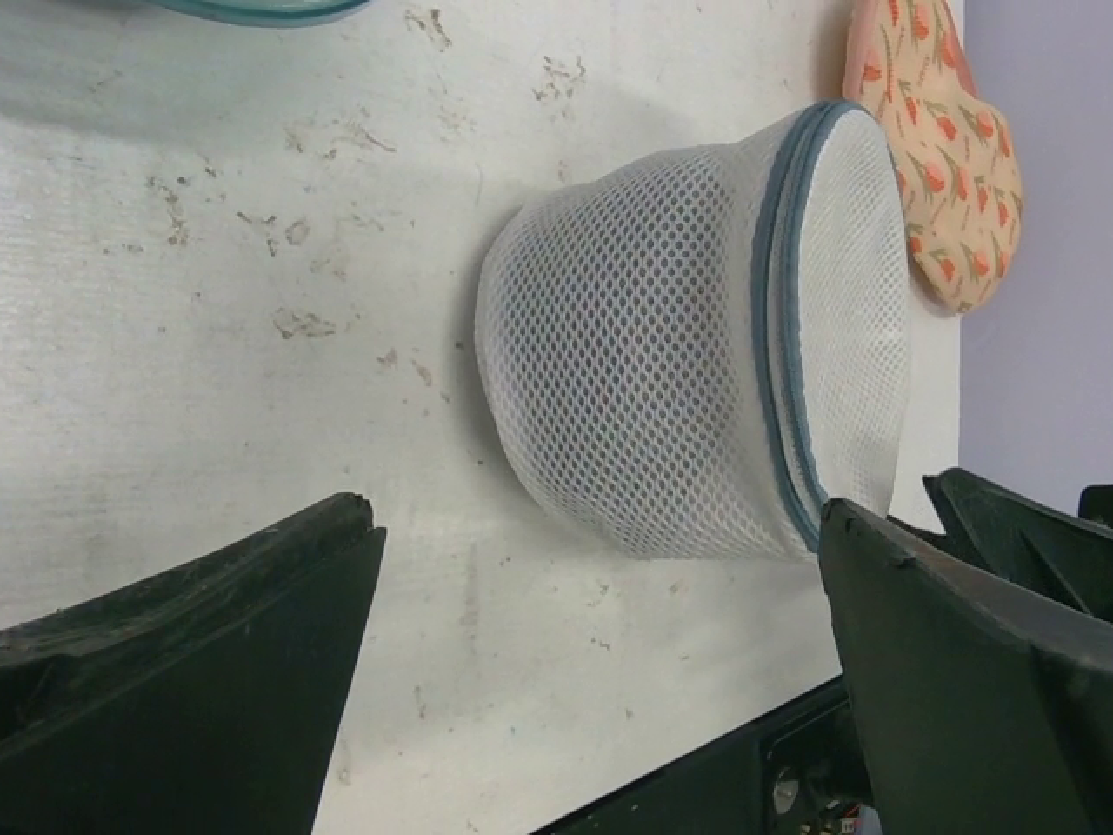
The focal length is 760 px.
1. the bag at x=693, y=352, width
About 18.8 cm.
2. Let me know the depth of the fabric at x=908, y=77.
About 53.9 cm.
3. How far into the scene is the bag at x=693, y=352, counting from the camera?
About 24.2 cm.
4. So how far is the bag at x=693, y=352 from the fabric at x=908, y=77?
About 41.8 cm.
